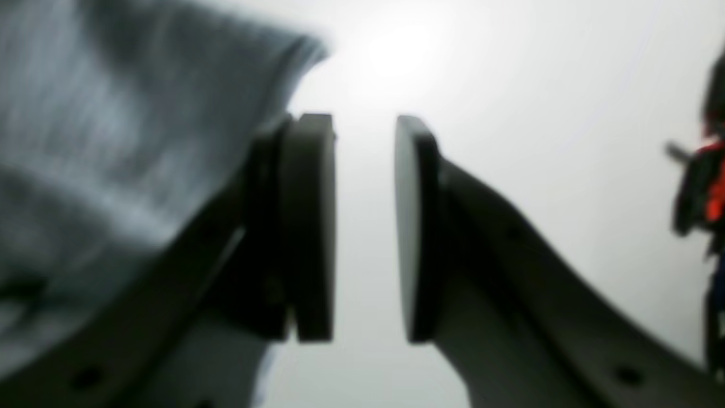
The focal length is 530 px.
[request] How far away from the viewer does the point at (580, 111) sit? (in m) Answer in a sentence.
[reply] Looking through the camera, the point at (580, 111) is about 0.434 meters away.
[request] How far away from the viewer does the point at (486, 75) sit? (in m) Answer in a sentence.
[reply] Looking through the camera, the point at (486, 75) is about 0.369 meters away.
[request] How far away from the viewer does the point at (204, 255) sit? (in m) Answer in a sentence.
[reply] Looking through the camera, the point at (204, 255) is about 0.078 meters away.
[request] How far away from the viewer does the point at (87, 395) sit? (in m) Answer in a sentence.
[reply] Looking through the camera, the point at (87, 395) is about 0.054 meters away.
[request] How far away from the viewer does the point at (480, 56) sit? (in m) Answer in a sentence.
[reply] Looking through the camera, the point at (480, 56) is about 0.365 meters away.
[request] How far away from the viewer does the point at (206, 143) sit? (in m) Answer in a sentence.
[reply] Looking through the camera, the point at (206, 143) is about 0.197 meters away.
